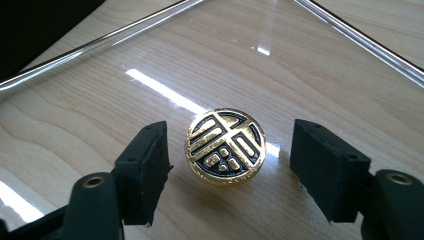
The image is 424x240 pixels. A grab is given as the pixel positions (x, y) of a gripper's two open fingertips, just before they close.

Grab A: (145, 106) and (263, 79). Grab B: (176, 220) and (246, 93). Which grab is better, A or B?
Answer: B

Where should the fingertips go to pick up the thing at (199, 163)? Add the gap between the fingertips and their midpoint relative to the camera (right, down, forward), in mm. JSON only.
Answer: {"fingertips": [[167, 153], [284, 150]], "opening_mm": 61, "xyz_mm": [7, 16, 112]}

